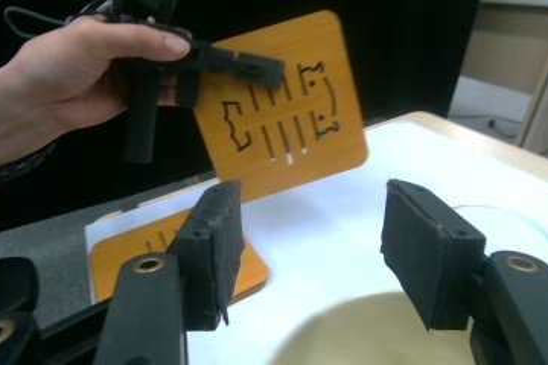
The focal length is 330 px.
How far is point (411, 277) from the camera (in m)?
0.09
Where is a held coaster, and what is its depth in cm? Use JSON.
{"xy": [288, 107], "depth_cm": 29.5}
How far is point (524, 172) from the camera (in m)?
0.42
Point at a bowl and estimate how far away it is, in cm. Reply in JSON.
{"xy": [341, 335], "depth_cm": 14.4}
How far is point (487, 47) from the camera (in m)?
1.59
